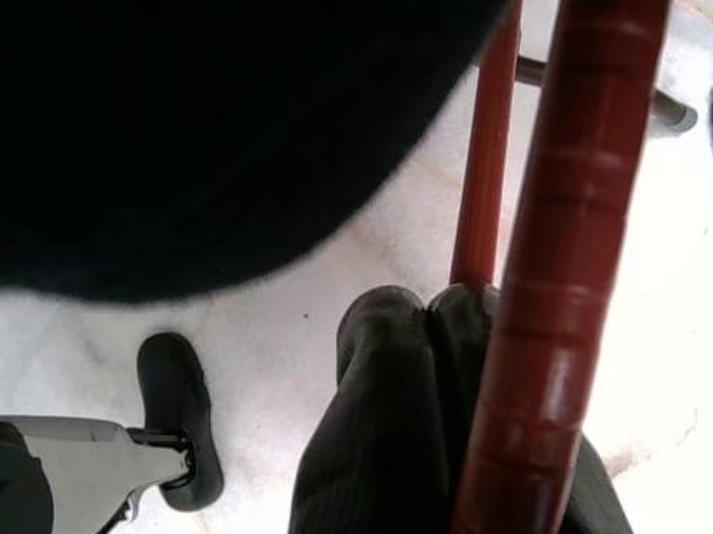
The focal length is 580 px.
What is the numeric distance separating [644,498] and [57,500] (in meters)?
0.522

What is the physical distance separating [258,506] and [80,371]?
0.241 m

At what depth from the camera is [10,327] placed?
2.149ft

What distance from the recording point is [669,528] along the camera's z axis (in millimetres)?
558

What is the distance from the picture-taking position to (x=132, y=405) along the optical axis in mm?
634

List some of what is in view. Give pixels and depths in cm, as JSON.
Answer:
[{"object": "red bar", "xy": [574, 235], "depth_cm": 5.4}]

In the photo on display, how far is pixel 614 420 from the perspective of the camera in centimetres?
56.8

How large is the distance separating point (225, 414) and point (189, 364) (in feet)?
0.213

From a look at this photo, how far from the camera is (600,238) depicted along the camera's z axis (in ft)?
0.179

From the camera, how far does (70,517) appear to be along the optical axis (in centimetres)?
37.5

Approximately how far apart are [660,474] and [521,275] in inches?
24.27

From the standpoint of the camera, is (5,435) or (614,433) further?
(614,433)

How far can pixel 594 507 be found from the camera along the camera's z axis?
0.060m

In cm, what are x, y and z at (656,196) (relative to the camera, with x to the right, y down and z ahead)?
(29.7, -7.0, 56.1)

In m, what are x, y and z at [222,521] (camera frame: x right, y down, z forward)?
(-0.142, 0.271, 0.617)

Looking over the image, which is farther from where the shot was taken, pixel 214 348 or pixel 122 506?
pixel 214 348

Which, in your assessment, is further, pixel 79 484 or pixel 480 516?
pixel 79 484

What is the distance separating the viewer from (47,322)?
0.648 meters
